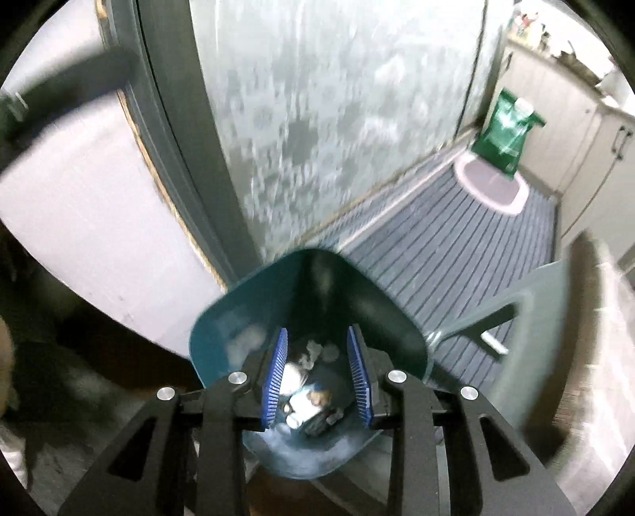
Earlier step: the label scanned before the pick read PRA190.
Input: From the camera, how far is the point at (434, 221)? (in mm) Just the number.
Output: 713
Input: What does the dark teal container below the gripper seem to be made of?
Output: Plastic
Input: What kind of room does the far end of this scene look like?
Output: A kitchen
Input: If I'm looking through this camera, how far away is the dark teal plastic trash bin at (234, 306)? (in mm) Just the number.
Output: 294
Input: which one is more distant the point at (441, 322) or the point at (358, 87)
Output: point at (441, 322)
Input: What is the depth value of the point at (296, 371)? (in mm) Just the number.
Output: 476
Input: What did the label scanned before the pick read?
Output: PRA190
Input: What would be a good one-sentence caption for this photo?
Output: A gripper with blue-ridged fingertips reaches over a dark teal container with small pieces of rubbish inside.
